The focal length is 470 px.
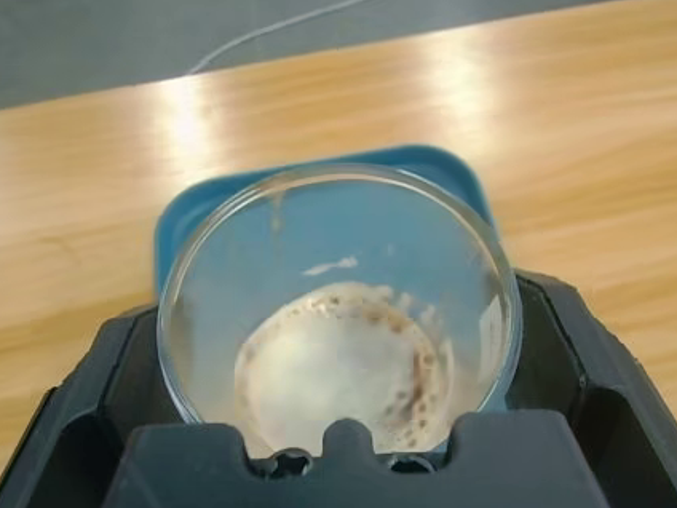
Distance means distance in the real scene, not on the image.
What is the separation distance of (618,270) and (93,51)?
169.7 cm

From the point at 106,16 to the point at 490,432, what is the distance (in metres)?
1.894

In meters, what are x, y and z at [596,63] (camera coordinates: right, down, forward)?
(0.154, -0.113, 0.298)

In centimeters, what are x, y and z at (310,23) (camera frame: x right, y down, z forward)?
(-8.2, -67.5, 151.9)

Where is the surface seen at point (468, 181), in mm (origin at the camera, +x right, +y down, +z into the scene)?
(68, -37, 254)

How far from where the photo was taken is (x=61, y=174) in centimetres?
28.7

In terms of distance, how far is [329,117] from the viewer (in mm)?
293

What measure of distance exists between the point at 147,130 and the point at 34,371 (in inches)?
5.96

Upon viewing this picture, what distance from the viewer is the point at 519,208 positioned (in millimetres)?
253

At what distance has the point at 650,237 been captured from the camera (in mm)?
239

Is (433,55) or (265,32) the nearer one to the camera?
(433,55)

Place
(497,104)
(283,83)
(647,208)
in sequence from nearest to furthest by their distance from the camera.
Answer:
(647,208)
(497,104)
(283,83)

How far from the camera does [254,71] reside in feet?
1.032

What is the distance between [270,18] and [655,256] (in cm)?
153.2

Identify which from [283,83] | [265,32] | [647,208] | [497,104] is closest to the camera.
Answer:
[647,208]

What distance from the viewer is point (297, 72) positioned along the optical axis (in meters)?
0.311

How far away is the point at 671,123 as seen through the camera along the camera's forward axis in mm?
272

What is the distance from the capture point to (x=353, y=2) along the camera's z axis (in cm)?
154.7

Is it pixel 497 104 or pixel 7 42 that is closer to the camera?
pixel 497 104

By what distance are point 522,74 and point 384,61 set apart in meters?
0.083

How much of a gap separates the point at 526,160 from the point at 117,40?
1.622 metres

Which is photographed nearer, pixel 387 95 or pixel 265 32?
pixel 387 95

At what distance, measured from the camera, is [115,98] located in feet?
1.025
